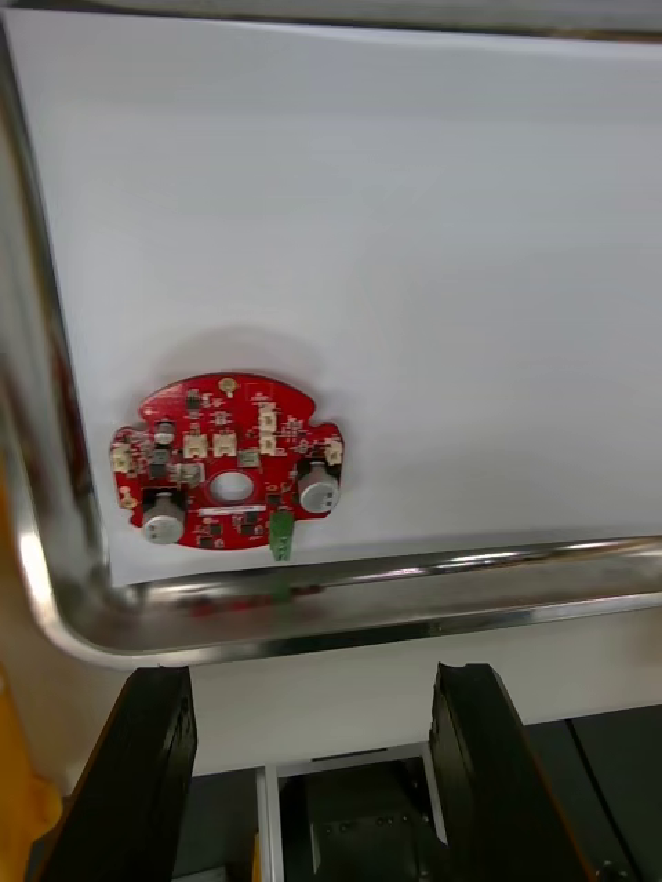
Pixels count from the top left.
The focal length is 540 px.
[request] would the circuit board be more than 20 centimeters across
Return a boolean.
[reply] false
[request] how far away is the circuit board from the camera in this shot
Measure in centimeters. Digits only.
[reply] 21.4
